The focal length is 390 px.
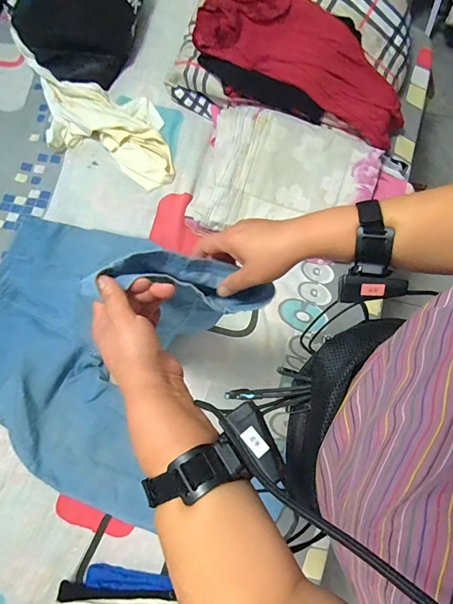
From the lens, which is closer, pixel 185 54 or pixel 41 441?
pixel 41 441

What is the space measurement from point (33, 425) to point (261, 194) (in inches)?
28.63

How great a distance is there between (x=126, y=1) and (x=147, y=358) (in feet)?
3.859

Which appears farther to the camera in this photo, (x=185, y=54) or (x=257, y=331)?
(x=185, y=54)

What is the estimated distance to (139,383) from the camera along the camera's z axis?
13.61 inches

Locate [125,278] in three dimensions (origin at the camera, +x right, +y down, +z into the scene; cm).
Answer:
(-9.1, -1.9, 40.1)

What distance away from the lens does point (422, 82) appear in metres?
1.053

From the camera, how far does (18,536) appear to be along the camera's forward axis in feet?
2.969

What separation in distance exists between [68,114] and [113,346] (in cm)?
100.1

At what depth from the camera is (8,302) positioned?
1051 mm

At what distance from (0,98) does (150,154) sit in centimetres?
50.1

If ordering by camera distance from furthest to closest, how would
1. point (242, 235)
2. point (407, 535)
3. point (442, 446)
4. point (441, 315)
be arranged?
point (242, 235)
point (441, 315)
point (442, 446)
point (407, 535)

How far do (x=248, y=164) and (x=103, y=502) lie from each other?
81.2 centimetres

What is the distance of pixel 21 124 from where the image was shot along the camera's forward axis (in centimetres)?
123.5

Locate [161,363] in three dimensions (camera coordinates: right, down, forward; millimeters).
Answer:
(-53, 57, 362)

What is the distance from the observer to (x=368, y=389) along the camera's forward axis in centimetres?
31.0

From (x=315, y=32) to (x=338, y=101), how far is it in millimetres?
157

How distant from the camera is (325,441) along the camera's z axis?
34.5cm

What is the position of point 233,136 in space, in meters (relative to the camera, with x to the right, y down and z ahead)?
(0.030, -0.380, 0.947)

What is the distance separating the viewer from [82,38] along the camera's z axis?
3.713ft

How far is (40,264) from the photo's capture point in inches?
41.43

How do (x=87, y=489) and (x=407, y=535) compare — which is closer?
(x=407, y=535)

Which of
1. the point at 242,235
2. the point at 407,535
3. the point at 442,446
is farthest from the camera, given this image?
the point at 242,235
